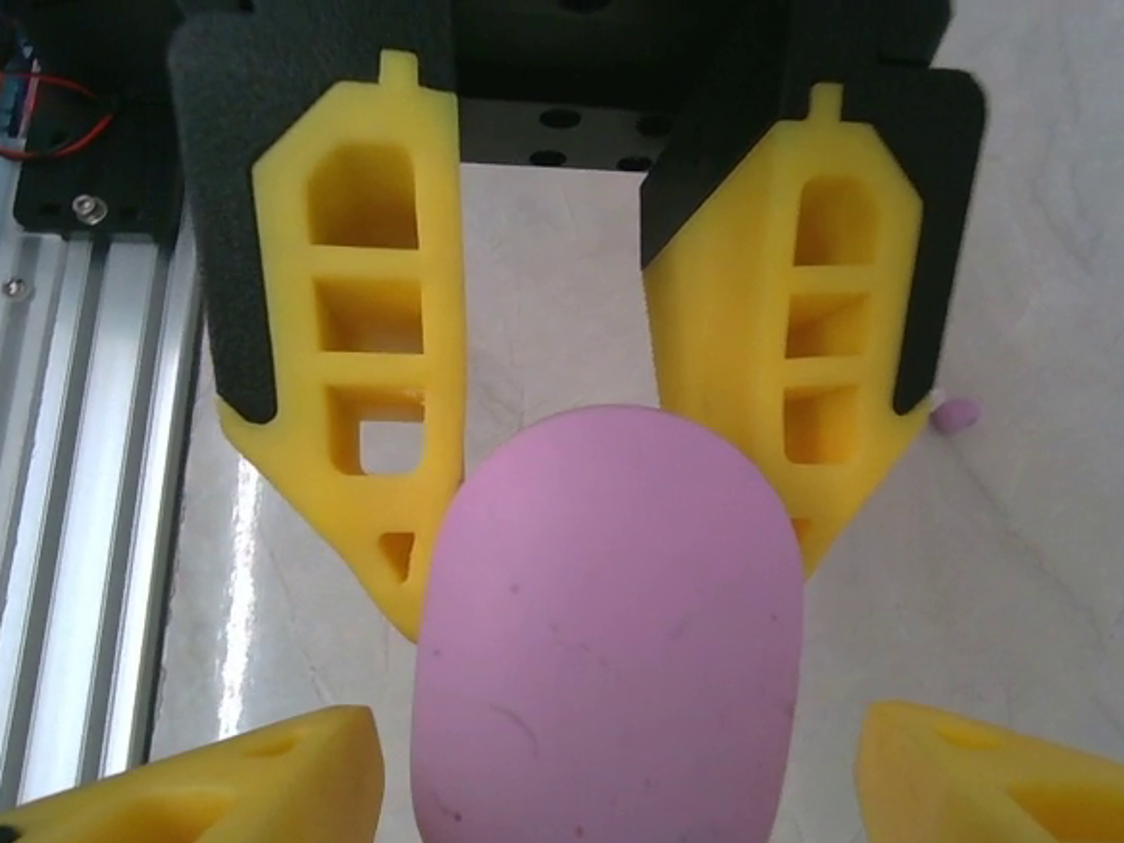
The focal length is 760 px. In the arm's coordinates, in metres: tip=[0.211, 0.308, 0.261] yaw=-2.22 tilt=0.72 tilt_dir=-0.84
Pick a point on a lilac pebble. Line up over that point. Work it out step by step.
Lilac pebble: pixel (953, 412)
Going straight down, the gripper lands at: (619, 745)
Error right in the image ≈ 0.208 m
Error up in the image ≈ 0.126 m
Image right, in the arm's axes = (cos(yaw), sin(yaw)) = (cos(-2.22), sin(-2.22)) = (-0.605, -0.797)
Image up, in the arm's axes = (-sin(yaw), cos(yaw)) = (0.797, -0.605)
Move = error right × image right + error up × image up = 0.208 × (-0.605, -0.797) + 0.126 × (0.797, -0.605) = (-0.025, -0.242) m
New position = tip + move = (0.211, 0.308) + (-0.025, -0.242) = (0.186, 0.066) m
Distance to move = √((-0.025)² + (-0.242)²) = 0.243 m
Lined up before the move (within 0.02 m)? 0.243 ≥ 0.02, so no
